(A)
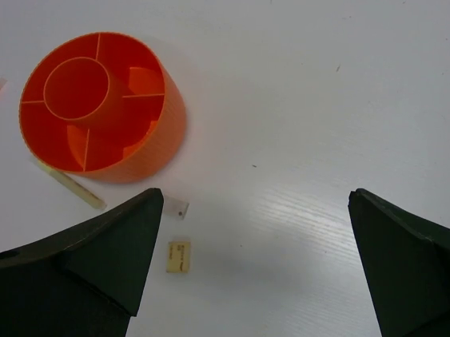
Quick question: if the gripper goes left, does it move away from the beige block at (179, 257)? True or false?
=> False.
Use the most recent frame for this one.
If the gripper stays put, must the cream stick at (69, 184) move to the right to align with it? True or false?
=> True.
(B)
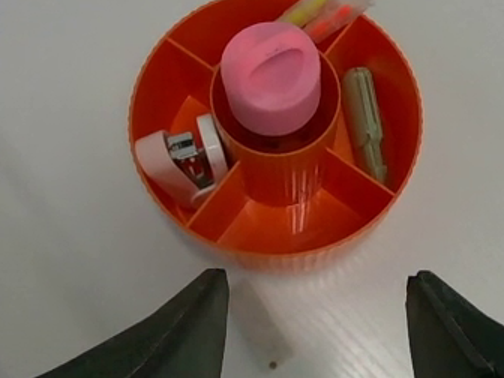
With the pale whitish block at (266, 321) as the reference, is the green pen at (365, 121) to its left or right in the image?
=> Right.
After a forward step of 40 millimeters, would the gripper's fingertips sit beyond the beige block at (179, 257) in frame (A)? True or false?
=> False.
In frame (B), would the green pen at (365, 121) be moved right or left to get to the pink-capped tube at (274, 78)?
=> Left.
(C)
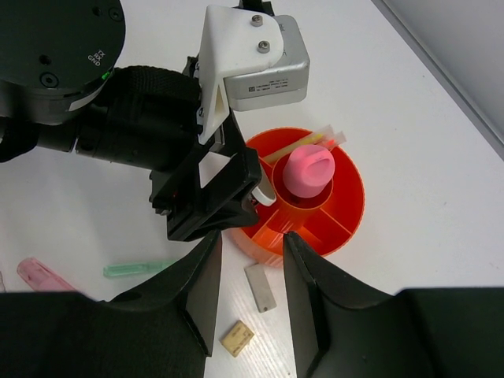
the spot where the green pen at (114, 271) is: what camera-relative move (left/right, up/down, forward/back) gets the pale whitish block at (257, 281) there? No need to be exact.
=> Left by 165 millimeters; up by 16 millimeters; back by 16 millimeters.
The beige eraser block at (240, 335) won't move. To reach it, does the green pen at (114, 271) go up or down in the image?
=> Down.
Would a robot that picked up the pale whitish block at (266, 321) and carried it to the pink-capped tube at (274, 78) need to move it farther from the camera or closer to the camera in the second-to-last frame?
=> Closer.
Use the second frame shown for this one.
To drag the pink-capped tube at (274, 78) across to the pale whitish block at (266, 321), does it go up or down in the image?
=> Down.
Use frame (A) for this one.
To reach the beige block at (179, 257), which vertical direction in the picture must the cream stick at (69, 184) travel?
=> Down.
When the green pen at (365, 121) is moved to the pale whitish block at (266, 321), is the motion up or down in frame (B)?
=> Down.
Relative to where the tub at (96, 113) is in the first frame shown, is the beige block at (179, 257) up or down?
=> Down.
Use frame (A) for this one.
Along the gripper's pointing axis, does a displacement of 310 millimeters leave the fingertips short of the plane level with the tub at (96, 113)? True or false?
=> False.
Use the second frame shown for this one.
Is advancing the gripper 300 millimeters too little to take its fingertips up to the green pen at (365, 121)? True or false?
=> False.
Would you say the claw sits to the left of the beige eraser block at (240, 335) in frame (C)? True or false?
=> False.
